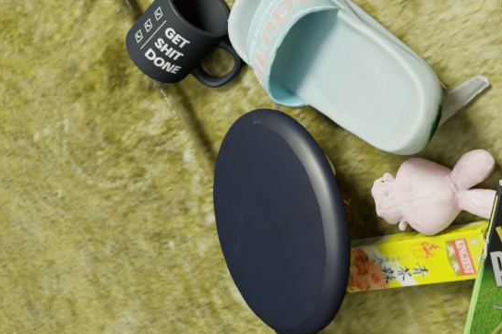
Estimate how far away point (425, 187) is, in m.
0.67
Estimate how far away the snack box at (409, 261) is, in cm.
72.4
